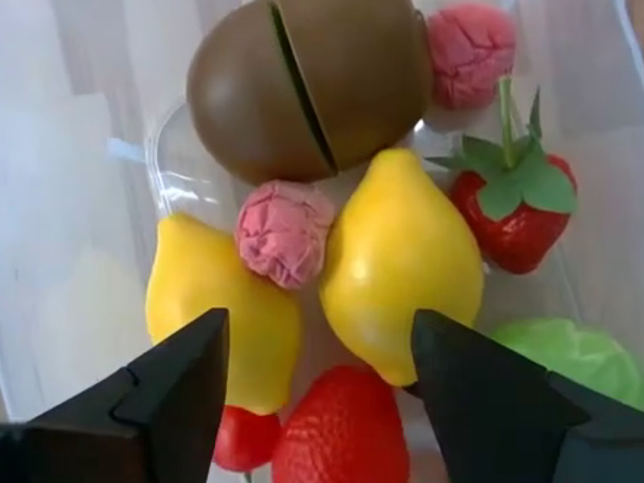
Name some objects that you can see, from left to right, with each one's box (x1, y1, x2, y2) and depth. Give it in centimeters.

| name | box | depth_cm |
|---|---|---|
| yellow toy lemon | [145, 214, 301, 415] | 12.3 |
| red toy strawberry | [214, 406, 282, 473] | 13.3 |
| pink crumpled ball | [236, 180, 336, 290] | 11.5 |
| yellow toy lemon | [320, 148, 484, 387] | 11.1 |
| pink crumpled ball | [427, 3, 516, 109] | 11.9 |
| red toy strawberry | [439, 77, 577, 275] | 11.6 |

